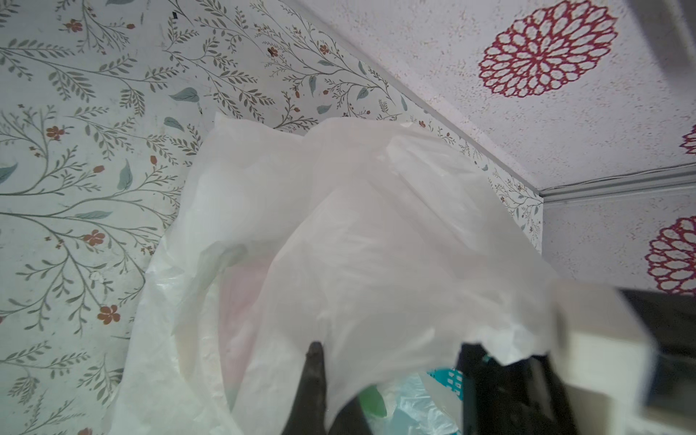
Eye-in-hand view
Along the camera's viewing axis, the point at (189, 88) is 31.0 cm out.
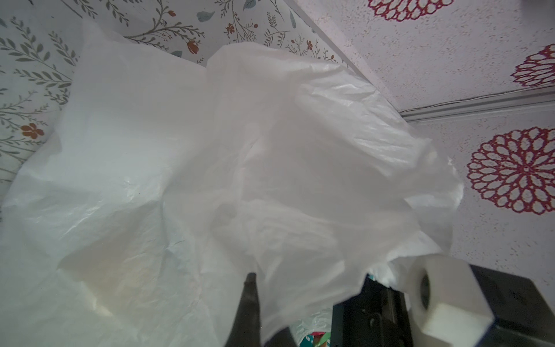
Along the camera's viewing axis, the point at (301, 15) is 38.4 cm out.
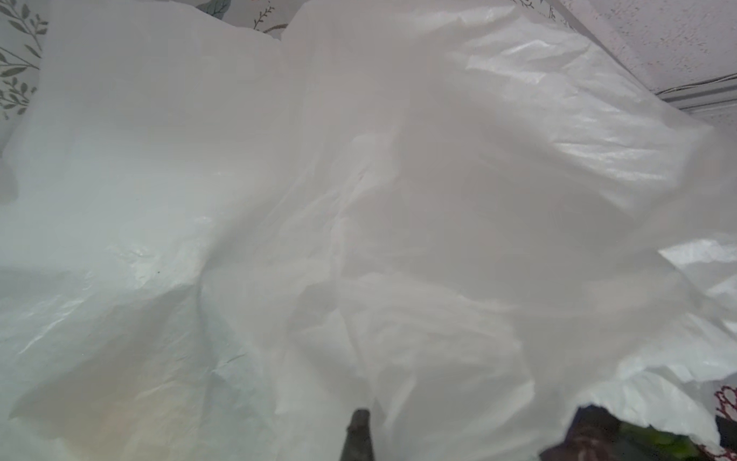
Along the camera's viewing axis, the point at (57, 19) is 21.1 cm out.
